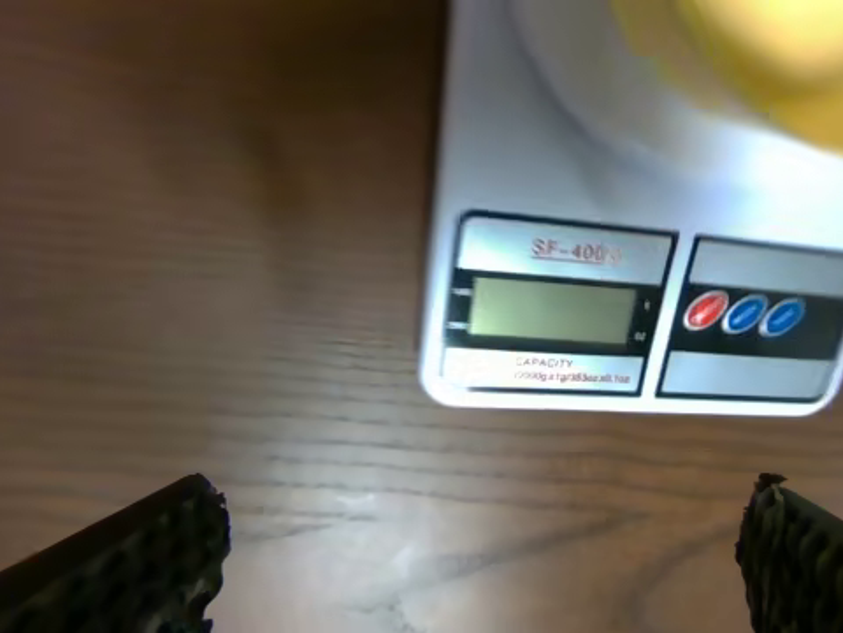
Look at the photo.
side offset the white scale at (661, 243): Right: 0.05 m
the display at (548, 310) lateral side: Right
the white scale at (661, 243) z distance from camera: 0.17 m
gripper advance to level with the display at (548, 310): 0.09 m
